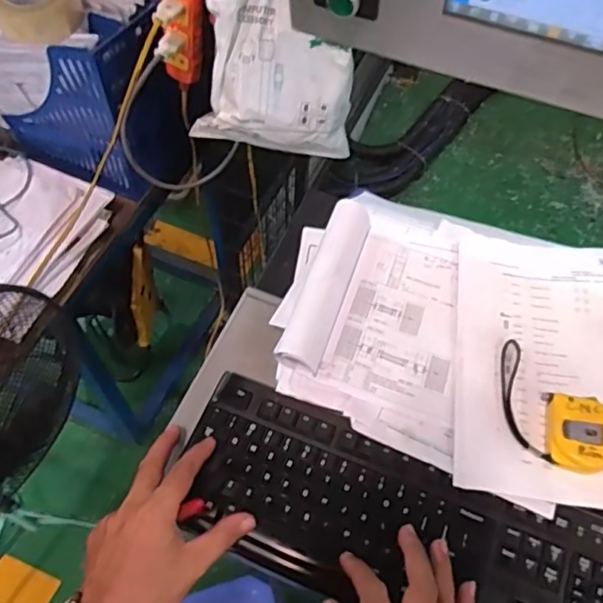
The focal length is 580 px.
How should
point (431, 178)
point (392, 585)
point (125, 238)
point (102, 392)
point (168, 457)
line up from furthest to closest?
point (431, 178), point (102, 392), point (125, 238), point (168, 457), point (392, 585)

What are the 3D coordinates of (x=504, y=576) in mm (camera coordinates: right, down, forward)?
(179, 243, 494)

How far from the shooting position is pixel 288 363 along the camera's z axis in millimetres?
576

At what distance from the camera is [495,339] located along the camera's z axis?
0.610 m

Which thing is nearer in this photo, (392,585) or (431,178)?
(392,585)

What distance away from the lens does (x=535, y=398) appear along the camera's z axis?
1.909 feet

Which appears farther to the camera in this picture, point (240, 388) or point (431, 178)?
point (431, 178)

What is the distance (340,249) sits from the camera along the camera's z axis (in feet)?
2.073

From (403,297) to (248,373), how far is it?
0.635 feet

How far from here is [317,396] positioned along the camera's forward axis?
57.5 centimetres

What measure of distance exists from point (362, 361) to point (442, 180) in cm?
193.7

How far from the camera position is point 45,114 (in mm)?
1053

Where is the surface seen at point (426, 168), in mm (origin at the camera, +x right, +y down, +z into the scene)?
(523, -550, 2401)

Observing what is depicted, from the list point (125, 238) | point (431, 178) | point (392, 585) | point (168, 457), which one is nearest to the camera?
point (392, 585)

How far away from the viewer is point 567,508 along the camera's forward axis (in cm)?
52.0

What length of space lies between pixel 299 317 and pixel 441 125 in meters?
2.100

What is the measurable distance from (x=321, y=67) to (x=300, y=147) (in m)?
0.114

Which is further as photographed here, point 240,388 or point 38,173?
point 38,173

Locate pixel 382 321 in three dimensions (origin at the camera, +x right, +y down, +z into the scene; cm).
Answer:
(8.9, 2.2, 62.6)

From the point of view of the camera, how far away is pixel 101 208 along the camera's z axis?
43.10 inches

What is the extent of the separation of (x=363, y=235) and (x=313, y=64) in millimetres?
278

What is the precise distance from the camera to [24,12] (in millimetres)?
898
